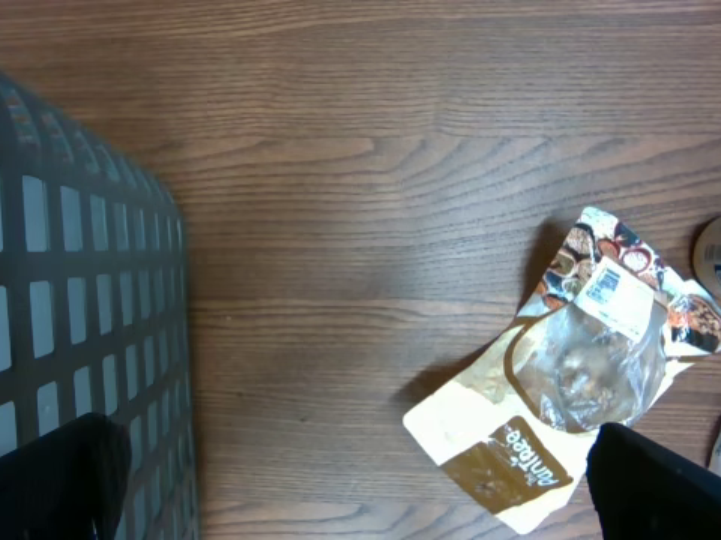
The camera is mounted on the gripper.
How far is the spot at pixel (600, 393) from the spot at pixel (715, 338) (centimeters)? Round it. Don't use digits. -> Nine centimetres
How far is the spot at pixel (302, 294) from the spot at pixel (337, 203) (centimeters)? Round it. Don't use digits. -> Eight centimetres
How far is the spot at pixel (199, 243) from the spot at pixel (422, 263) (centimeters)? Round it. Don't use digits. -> Seventeen centimetres
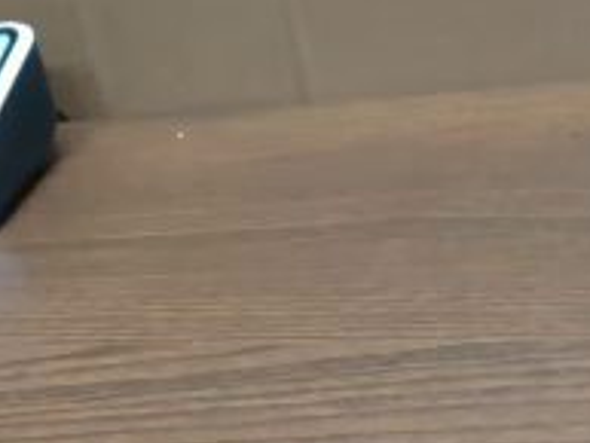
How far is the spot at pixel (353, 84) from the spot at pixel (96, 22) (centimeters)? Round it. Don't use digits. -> Eighteen centimetres
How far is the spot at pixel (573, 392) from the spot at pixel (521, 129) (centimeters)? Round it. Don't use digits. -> Twenty-two centimetres
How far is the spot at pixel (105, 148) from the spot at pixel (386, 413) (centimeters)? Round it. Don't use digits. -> Thirty-three centimetres
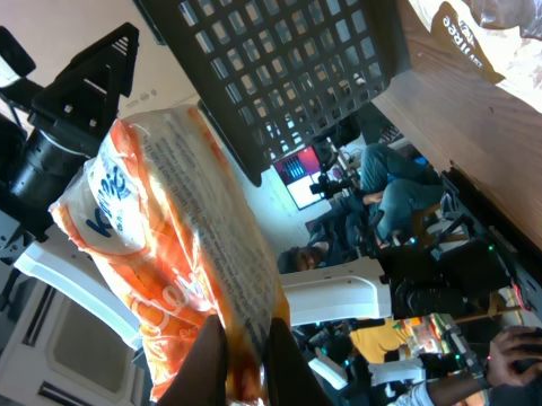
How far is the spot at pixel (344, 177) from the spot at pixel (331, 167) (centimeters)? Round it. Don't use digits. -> Twenty-five centimetres
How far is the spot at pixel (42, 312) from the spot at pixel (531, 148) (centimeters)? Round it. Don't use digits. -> Two hundred seventy-seven centimetres
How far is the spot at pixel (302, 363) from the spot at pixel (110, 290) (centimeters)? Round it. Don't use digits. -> Forty-two centimetres
